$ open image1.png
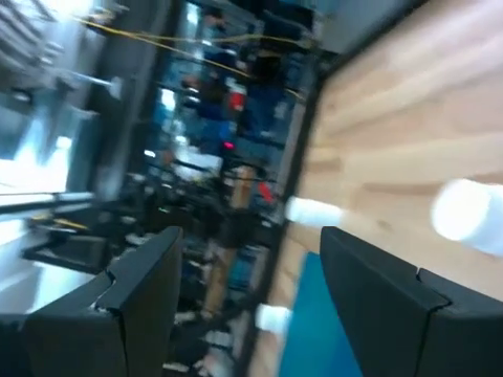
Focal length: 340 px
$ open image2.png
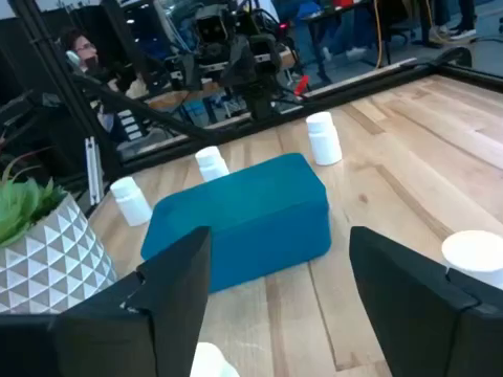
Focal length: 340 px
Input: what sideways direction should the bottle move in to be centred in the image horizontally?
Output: Right
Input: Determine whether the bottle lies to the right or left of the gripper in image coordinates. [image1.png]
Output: Right
